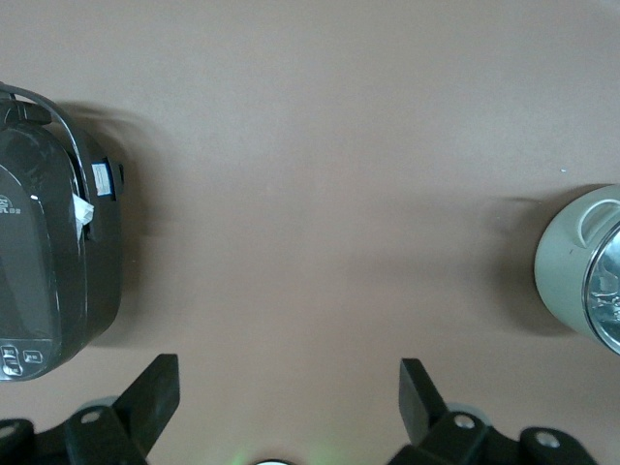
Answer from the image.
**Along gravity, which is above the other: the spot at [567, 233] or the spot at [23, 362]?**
spot at [23, 362]

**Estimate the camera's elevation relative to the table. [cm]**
61.4

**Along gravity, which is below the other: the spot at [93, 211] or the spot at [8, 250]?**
spot at [93, 211]

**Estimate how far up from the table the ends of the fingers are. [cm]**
46.5

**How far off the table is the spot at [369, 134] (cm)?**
0.0

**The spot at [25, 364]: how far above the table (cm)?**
17.8

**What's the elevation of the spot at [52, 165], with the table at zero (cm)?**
15.2

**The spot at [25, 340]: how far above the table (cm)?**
17.8

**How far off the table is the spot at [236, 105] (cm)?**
0.0

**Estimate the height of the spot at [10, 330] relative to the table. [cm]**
17.9

